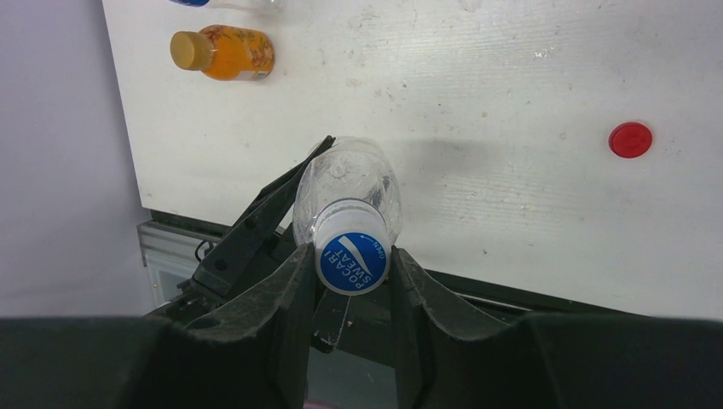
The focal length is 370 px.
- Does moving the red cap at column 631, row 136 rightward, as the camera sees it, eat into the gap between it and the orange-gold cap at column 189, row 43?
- no
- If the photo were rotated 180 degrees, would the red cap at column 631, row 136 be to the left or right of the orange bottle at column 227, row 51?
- left
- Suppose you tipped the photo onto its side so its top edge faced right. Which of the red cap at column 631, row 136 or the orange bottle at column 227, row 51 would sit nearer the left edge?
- the red cap
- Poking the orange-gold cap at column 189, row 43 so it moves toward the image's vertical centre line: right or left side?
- left
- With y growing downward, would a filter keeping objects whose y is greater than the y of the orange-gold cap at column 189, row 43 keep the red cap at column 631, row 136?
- yes
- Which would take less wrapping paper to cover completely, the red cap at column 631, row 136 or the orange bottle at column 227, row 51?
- the red cap
